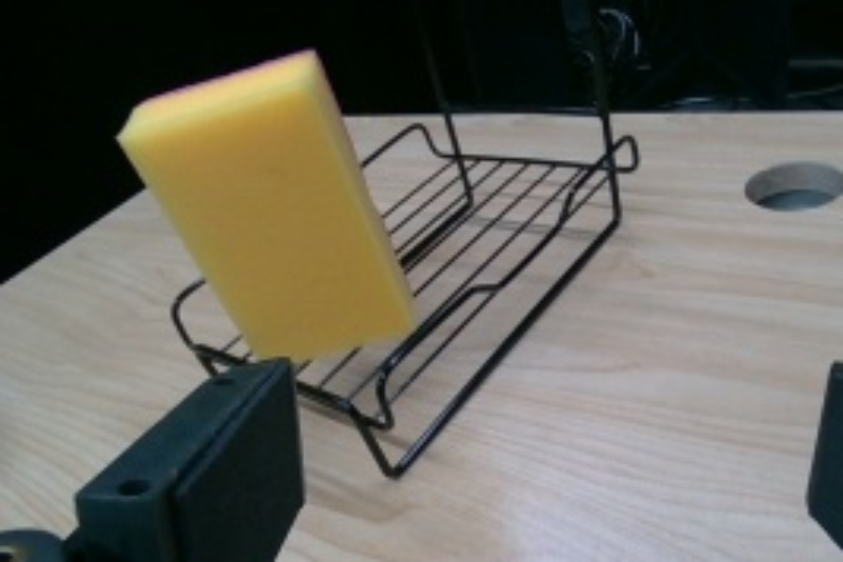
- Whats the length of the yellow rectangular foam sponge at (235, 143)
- 110 mm
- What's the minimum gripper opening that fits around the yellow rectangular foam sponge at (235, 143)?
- 70 mm
